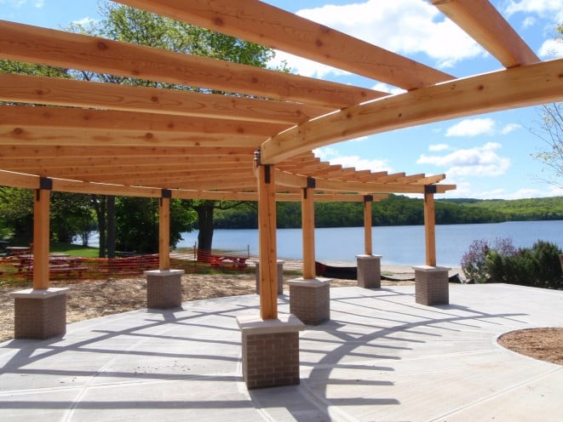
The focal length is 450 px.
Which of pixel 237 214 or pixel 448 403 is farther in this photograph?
pixel 237 214

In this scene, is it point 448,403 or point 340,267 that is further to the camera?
point 340,267

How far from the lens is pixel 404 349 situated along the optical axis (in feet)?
21.7

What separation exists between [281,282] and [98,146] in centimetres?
727

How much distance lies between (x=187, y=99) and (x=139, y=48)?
946 mm

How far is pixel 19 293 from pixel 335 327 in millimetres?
5522

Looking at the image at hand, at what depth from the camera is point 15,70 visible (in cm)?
1848

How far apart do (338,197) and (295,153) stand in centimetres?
898

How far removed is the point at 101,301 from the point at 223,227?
153 feet

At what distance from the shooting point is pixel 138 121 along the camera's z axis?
15.2 ft

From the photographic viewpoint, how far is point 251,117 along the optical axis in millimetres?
4418

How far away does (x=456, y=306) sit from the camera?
33.2 ft

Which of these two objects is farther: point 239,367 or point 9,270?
point 9,270

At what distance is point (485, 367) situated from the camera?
5625mm

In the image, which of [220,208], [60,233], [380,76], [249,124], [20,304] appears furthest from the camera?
[60,233]

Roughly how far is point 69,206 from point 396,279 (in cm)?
1687

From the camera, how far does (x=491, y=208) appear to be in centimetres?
7019

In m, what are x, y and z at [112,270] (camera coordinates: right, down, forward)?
(-6.46, 2.26, 17.03)

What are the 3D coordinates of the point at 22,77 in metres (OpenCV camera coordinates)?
(-2.03, -1.05, 3.51)

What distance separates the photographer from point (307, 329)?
8.10 m

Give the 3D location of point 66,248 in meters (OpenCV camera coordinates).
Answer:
(-14.31, 2.52, 29.67)

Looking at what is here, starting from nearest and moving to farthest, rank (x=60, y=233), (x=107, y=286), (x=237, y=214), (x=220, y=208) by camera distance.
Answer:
(x=107, y=286), (x=220, y=208), (x=60, y=233), (x=237, y=214)

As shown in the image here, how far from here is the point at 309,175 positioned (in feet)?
29.2
